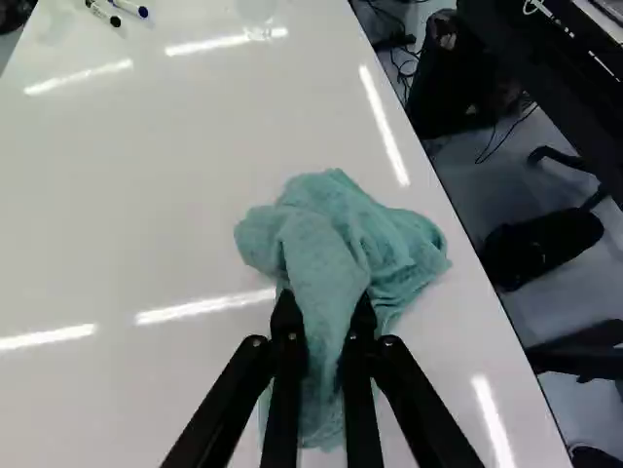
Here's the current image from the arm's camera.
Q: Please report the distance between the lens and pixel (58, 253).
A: 23.4 centimetres
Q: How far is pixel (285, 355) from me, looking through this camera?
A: 11.7 centimetres
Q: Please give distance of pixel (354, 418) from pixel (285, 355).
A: 4.3 centimetres
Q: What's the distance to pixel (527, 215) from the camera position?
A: 108.4 centimetres
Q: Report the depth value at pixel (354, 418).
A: 8.9 centimetres
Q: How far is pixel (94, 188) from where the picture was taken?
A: 26.2 centimetres
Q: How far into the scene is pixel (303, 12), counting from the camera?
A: 36.6 centimetres
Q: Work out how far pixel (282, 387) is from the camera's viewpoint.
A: 10.1 centimetres
